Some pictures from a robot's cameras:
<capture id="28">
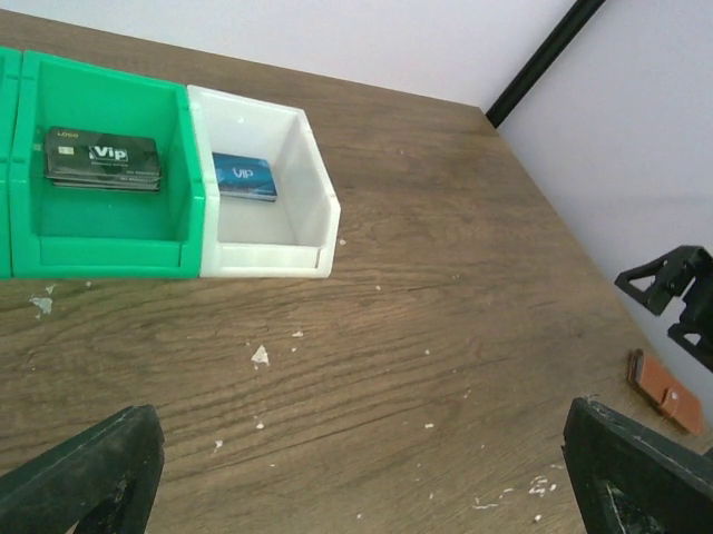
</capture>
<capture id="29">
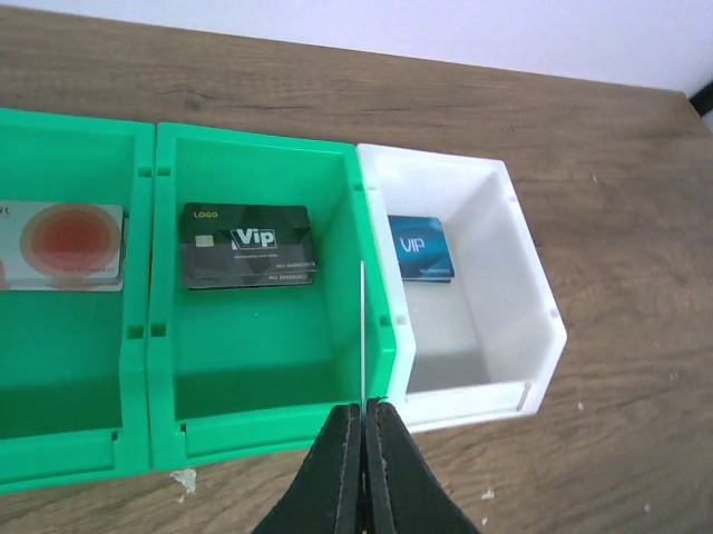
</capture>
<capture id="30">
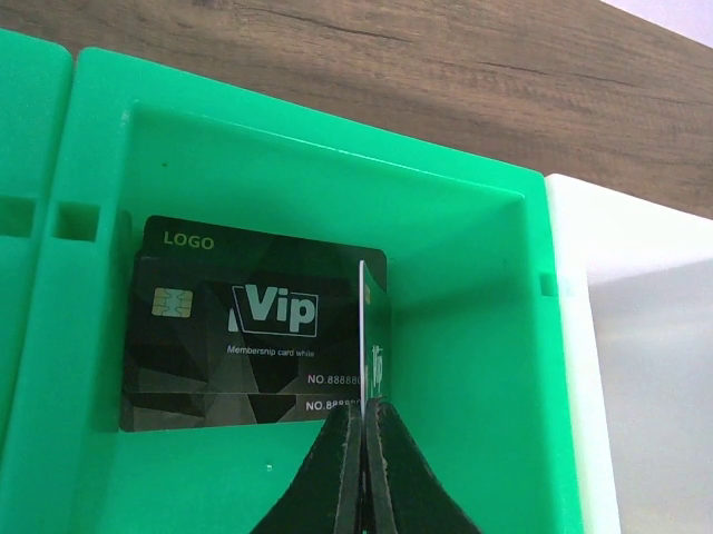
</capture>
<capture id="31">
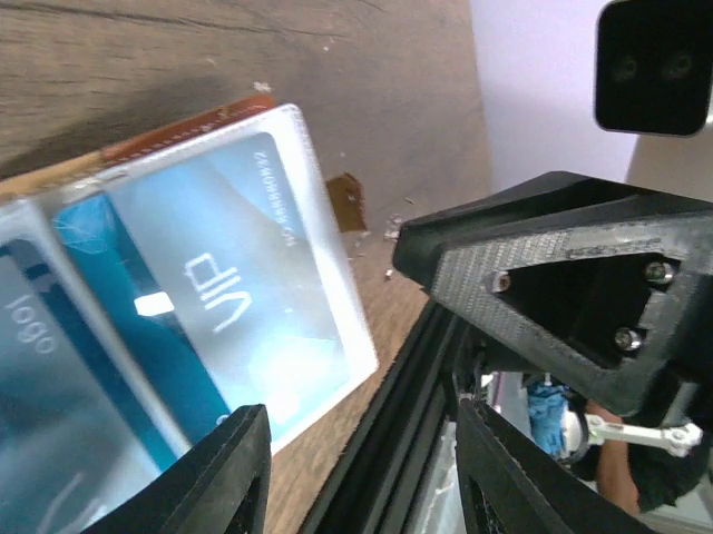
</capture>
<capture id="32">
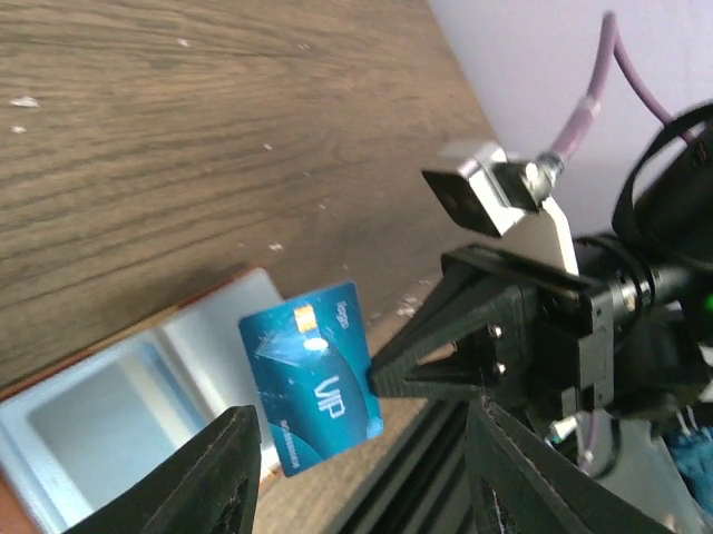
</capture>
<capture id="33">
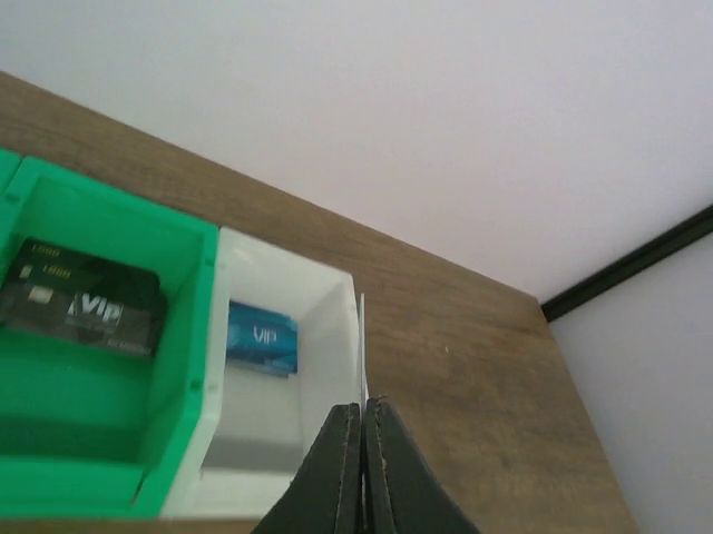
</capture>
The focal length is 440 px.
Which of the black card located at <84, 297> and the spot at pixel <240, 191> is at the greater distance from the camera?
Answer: It's the spot at pixel <240, 191>.
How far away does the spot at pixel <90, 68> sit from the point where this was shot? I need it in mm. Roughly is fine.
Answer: Maybe 384mm.
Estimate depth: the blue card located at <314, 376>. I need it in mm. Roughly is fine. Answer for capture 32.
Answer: The depth is 186mm.
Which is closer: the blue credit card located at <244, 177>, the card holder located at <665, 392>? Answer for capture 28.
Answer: Going with the blue credit card.
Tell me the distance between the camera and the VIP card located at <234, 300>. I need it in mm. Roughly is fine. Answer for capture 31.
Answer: I'd estimate 114mm.
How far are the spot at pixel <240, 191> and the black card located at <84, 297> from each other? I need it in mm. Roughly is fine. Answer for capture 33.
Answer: ~221mm
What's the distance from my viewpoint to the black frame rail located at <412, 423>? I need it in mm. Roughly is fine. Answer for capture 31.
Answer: Approximately 274mm.
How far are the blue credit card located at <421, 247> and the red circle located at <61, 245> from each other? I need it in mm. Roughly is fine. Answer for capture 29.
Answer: Roughly 249mm.
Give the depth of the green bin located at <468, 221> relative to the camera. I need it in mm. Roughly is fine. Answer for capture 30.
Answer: Maybe 138mm.
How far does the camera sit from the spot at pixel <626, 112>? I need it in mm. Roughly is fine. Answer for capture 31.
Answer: 147mm from the camera.
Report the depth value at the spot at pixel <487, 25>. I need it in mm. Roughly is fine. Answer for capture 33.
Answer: It's 397mm away.
